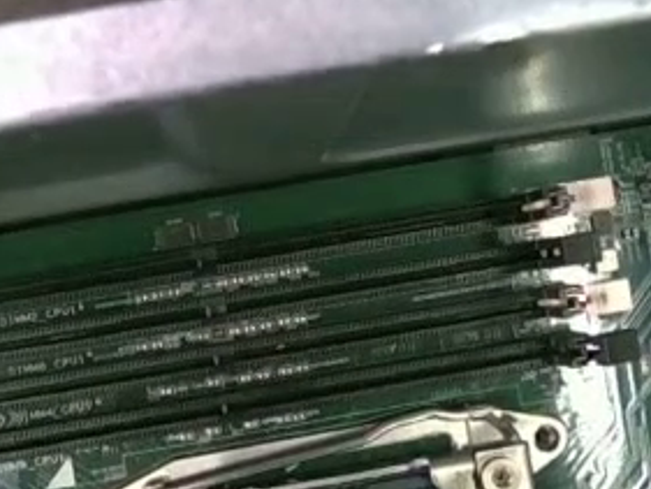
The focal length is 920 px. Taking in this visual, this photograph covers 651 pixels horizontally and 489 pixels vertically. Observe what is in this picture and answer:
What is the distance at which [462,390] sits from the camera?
19.6 cm

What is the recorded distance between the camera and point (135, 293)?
19.1 centimetres

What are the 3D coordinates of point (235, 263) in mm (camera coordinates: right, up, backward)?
(-19, -4, -193)

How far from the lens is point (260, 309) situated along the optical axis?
192 mm

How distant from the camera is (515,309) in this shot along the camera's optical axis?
19.5cm

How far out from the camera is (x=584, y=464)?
198 mm

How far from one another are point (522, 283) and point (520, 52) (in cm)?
14.9

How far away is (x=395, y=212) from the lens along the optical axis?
19.6 centimetres

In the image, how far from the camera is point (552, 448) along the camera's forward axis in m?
0.198

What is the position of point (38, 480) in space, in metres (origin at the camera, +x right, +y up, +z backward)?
(-0.061, -0.050, -0.189)

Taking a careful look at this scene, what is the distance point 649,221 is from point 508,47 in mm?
164

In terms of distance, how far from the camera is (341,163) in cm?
19.0

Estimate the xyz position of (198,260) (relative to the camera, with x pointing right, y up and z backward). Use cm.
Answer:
(-2.7, -0.4, -19.2)

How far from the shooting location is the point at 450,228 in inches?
7.70
